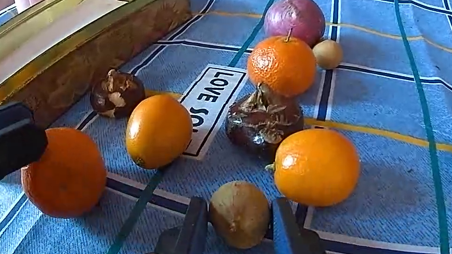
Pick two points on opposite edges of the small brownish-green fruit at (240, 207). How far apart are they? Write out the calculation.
True size ≈ 2.8 cm
Edges: (240, 180), (240, 249)
Size in pixels = 249 - 180 = 69 px
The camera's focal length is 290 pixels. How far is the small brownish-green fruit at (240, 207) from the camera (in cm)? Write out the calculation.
Depth = focal length · true size / size in pixels = 290 · 2.8 / 69 = 11.8 cm
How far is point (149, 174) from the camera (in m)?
0.152
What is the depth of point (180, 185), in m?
0.147
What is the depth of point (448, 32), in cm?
25.6
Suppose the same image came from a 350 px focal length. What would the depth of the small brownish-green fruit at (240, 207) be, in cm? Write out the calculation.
Depth = focal length · true size / size in pixels = 350 · 2.8 / 69 = 14.2 cm
